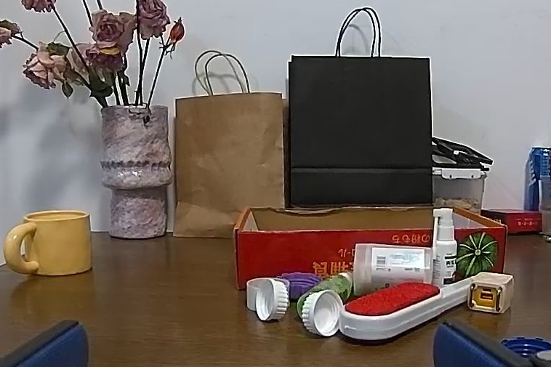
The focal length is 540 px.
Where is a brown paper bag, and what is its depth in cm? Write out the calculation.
Location: (230, 147)
Edges: (175, 143), (283, 144)
Apparent span = √((283 - 175)² + (144 - 143)²) = 108 px
Actual span ≈ 20.6 cm
Distance = focal length · actual span / apparent span = 540 · 20.6 / 108 = 103.0 cm
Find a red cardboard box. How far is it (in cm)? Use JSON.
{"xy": [275, 242], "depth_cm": 60.5}
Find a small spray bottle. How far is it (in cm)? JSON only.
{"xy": [445, 248], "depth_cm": 57.8}
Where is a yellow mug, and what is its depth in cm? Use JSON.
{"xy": [53, 242], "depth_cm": 67.1}
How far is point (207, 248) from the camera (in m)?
0.872
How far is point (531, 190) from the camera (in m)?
1.016
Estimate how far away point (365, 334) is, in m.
0.437
